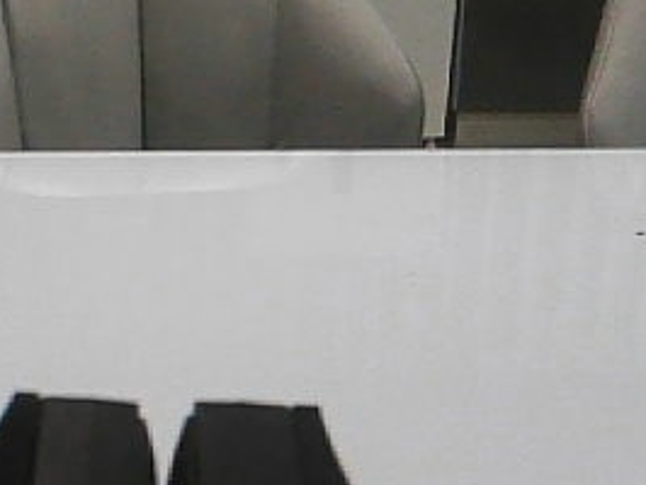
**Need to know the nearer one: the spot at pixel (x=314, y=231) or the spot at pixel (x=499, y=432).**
the spot at pixel (x=499, y=432)

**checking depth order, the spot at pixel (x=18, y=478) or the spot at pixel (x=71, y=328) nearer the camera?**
the spot at pixel (x=18, y=478)

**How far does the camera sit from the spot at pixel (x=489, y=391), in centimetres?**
56 cm

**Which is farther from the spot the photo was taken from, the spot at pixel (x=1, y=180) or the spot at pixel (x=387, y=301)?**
the spot at pixel (x=1, y=180)

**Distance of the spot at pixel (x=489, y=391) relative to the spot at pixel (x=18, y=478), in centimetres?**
48 cm

